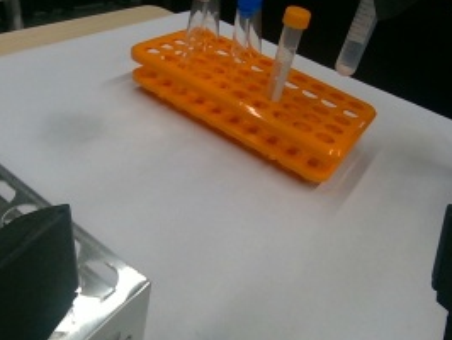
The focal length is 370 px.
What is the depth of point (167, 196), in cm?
30.1
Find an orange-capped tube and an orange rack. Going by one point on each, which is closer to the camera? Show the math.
Orange-capped tube: pixel (296, 17), depth ≈ 29.7 cm
Orange rack: pixel (301, 130), depth ≈ 33.8 cm
Compare the depths: 29.7 < 33.8
Closer: orange-capped tube
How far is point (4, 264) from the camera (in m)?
0.061
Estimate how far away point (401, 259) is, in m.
0.300
